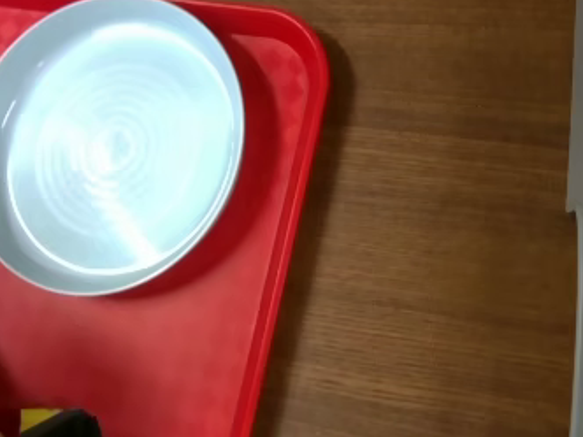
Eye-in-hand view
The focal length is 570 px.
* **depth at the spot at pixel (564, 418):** 270 mm.
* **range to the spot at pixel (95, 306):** 361 mm.
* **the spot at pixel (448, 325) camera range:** 296 mm.
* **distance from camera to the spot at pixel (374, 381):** 303 mm.
